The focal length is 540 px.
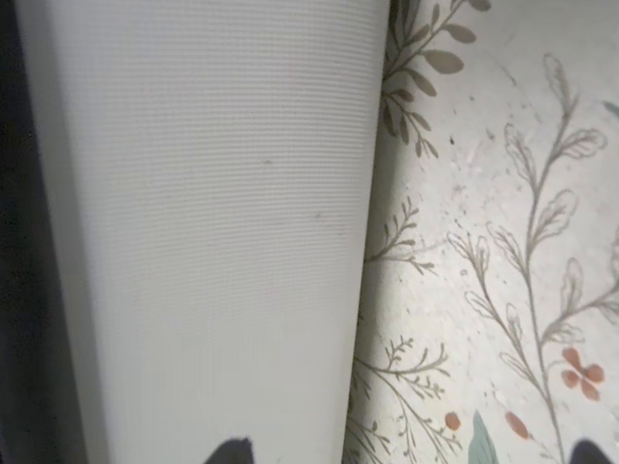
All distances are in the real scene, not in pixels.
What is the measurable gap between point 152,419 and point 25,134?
72 millimetres

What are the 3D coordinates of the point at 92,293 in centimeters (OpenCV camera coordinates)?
(-4.5, 1.1, 12.9)

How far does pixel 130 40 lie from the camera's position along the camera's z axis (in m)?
0.107

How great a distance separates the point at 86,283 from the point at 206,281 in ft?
0.081

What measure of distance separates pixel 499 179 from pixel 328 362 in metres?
0.076

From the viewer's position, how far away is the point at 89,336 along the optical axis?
13.4 centimetres

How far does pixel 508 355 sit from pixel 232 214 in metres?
0.081

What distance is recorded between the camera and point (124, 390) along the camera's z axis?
0.466ft

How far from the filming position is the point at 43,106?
0.363 feet

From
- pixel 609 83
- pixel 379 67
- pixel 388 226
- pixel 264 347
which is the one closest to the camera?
pixel 609 83

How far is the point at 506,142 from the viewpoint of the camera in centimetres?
12.1

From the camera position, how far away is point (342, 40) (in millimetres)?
120

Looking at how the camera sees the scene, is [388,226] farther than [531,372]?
Yes

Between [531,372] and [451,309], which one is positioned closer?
[531,372]

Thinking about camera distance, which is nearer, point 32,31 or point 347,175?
point 32,31

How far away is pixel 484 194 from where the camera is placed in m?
0.133

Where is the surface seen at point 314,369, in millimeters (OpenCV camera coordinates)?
(3, 37, 167)

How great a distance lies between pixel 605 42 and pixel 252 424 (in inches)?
5.17

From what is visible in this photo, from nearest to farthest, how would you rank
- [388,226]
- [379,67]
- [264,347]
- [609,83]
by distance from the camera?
[609,83]
[379,67]
[264,347]
[388,226]

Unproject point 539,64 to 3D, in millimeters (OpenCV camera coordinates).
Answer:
(50, -34, 106)

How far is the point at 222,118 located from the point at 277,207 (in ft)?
0.083

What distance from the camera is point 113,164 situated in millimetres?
117

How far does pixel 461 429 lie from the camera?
0.572 feet
